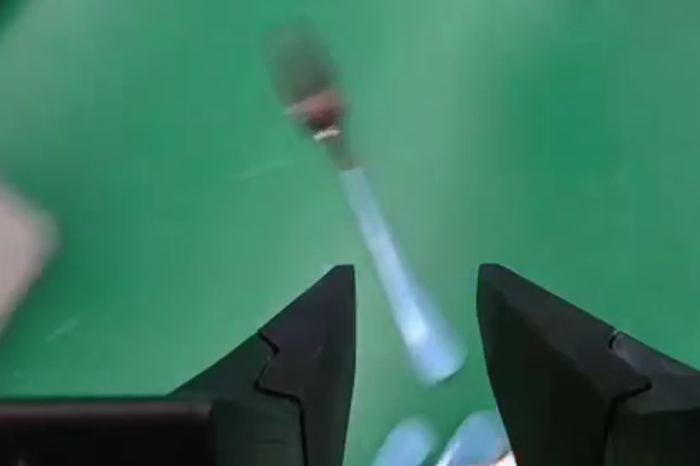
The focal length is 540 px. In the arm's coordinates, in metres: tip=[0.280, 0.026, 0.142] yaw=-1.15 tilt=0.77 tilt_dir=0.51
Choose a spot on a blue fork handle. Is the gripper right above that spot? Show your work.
Blue fork handle: pixel (435, 348)
Where the gripper would land: (419, 370)
Offset right in the picture ≈ 0.008 m
Offset up in the picture ≈ 0.010 m
Picture right, in the arm's axes = (cos(yaw), sin(yaw)) = (cos(-1.15), sin(-1.15)) = (0.408, -0.913)
Picture up, in the arm's axes = (-sin(yaw), cos(yaw)) = (0.913, 0.408)
Move = offset right × picture right + offset up × picture up = 0.008 × (0.408, -0.913) + 0.010 × (0.913, 0.408) = (0.012, -0.003) m
New position = tip + move = (0.280, 0.026) + (0.012, -0.003) = (0.292, 0.023) m
Distance to move = √(0.012² + (-0.003)²) = 0.012 m
Lined up (within 0.02 m)? 0.012 < 0.02, so yes
